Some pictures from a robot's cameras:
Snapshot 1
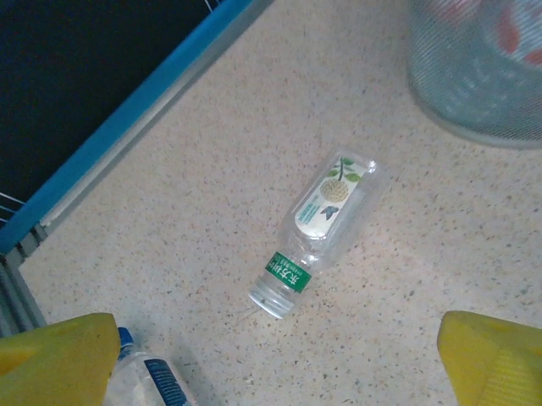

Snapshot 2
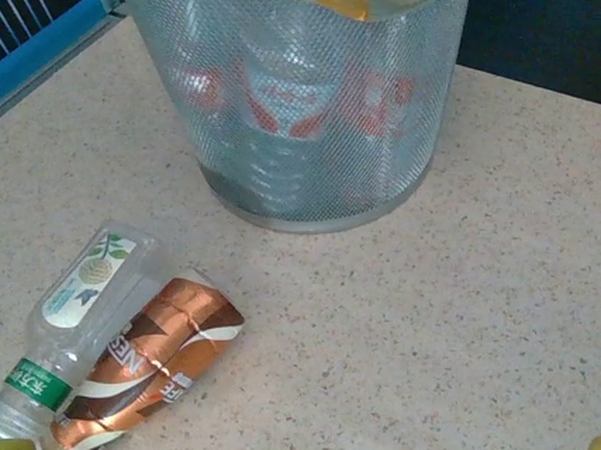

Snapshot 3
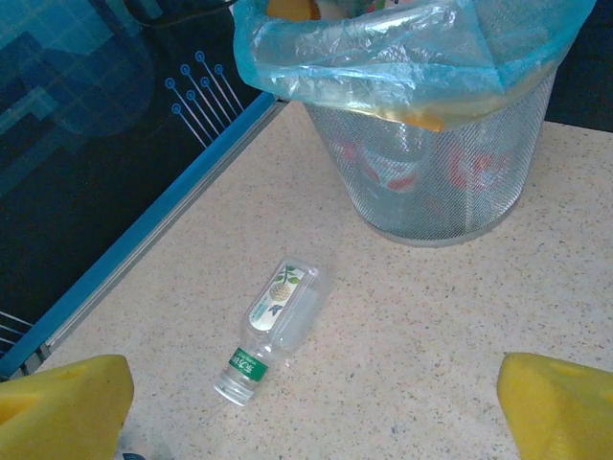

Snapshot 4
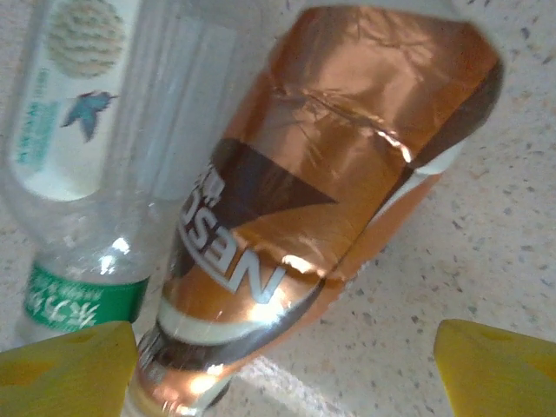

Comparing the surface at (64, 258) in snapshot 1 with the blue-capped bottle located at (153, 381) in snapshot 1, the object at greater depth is the surface at (64, 258) in snapshot 1.
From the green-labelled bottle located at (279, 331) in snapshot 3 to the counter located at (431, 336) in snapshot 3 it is 156 mm.
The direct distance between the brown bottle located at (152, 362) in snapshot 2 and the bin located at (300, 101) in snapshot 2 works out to 184 mm.
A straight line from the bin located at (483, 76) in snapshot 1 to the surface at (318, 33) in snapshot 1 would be 253 mm long.
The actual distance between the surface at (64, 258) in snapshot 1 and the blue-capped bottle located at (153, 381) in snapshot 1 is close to 233 mm.
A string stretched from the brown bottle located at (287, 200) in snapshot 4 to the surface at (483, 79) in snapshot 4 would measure 47 mm.
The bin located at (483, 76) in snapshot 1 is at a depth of 256 mm.
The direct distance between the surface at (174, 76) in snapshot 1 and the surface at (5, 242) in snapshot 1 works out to 365 mm.
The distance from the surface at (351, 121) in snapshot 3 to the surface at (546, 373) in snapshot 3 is 259 mm.
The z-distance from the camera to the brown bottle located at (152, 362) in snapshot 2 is 336 mm.
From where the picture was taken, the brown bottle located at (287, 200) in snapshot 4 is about 74 mm away.
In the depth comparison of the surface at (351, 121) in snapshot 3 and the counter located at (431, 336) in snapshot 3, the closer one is the surface at (351, 121) in snapshot 3.
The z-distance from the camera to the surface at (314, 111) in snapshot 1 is 398 mm.
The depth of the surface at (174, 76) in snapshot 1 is 545 mm.
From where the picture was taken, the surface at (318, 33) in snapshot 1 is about 445 mm away.
